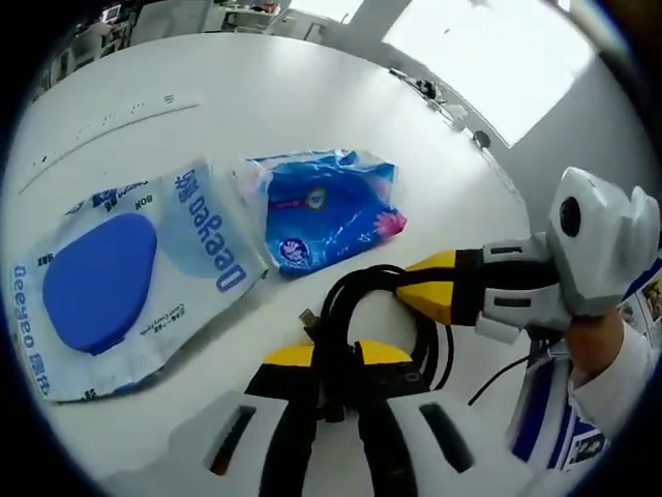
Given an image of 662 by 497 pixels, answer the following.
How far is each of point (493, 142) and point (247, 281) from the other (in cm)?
214.1

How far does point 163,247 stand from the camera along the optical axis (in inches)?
3.75

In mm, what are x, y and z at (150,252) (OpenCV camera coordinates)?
(-105, 3, 89)

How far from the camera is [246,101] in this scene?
0.684ft

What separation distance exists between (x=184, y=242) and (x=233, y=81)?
279mm

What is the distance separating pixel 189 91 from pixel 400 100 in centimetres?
57.2

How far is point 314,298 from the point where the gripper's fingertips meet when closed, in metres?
0.025

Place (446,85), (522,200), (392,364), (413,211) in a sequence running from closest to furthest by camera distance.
(392,364)
(413,211)
(522,200)
(446,85)

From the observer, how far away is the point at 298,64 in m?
0.356

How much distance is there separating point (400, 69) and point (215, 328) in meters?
2.534

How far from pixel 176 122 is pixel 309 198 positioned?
0.561 ft

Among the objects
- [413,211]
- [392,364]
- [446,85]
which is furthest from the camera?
[446,85]

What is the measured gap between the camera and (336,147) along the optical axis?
0.766ft

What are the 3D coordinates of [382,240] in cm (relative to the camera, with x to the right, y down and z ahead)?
(4.0, -0.5, 19.3)

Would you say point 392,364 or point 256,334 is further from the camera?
point 256,334

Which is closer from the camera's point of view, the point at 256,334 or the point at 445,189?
the point at 256,334

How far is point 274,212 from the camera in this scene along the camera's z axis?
0.135 meters

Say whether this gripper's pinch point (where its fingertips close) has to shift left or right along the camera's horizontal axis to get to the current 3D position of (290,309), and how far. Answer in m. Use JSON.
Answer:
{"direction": "left", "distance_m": 0.027}

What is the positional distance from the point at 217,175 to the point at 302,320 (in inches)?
4.96

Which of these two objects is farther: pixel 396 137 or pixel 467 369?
pixel 396 137

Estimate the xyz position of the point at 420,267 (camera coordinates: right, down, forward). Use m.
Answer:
(0.064, 0.016, 0.160)

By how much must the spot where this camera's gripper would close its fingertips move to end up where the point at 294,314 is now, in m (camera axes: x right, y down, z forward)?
(-0.024, -0.009, 0.003)

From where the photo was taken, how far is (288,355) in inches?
3.45

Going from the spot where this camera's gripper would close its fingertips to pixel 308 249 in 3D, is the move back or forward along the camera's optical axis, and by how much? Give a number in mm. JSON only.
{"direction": "forward", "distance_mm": 25}

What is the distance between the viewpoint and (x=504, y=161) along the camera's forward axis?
1396 millimetres

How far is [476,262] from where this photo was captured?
0.452ft

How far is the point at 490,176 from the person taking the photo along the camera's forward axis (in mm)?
647
